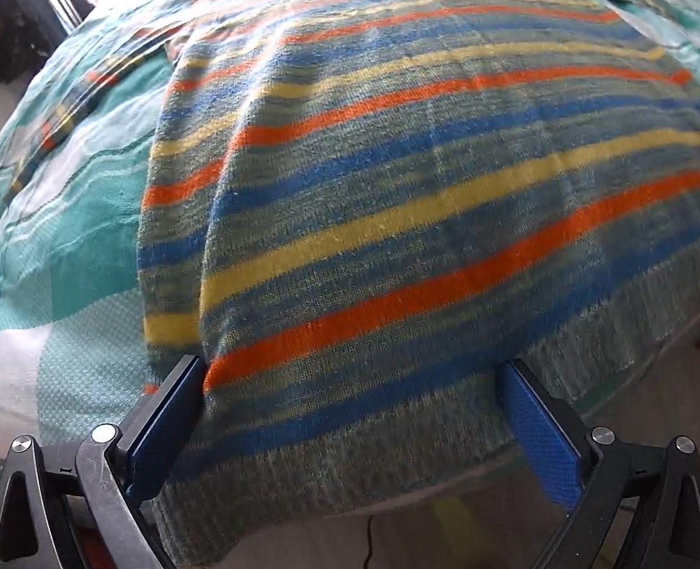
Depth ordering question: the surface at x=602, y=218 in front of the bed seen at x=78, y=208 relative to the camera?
yes
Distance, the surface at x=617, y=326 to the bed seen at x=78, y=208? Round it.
Just about 25 cm.
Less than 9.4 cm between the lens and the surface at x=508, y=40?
no
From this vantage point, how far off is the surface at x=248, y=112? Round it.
Looks like 13 cm.
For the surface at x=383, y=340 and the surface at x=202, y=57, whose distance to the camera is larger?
Farther: the surface at x=202, y=57
